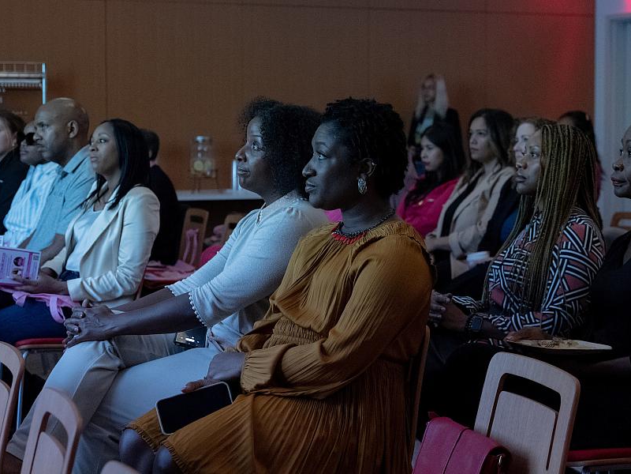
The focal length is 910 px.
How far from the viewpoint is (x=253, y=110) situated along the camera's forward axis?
2.97m

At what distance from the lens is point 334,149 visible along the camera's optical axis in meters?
2.23

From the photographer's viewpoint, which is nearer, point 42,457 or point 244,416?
point 42,457

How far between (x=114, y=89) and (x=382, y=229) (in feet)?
18.8

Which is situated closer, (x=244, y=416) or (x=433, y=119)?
(x=244, y=416)

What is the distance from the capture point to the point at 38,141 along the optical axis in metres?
4.48

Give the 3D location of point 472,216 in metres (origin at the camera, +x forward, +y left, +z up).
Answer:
(4.91, -0.85, 0.11)

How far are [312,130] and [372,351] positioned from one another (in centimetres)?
107

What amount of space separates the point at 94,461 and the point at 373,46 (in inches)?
243

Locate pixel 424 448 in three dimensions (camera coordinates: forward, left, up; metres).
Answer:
(2.22, -0.27, -0.52)

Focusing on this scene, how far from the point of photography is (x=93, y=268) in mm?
3528

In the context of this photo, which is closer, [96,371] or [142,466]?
[142,466]

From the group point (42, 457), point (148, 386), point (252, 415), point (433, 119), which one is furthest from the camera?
point (433, 119)

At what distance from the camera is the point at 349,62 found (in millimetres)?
8139

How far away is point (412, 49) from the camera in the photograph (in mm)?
8314

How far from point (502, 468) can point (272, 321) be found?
0.66 meters

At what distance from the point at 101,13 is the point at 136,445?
19.2 ft

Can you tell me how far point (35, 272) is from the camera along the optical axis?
3543 millimetres

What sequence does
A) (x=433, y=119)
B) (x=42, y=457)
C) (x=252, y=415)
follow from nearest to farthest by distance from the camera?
(x=42, y=457), (x=252, y=415), (x=433, y=119)

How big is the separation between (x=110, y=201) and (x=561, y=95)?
246 inches

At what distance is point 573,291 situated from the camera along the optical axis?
2.85 meters

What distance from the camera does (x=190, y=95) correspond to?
7.68 meters

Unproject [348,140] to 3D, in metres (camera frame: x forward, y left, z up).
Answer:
(2.22, -0.08, 0.24)
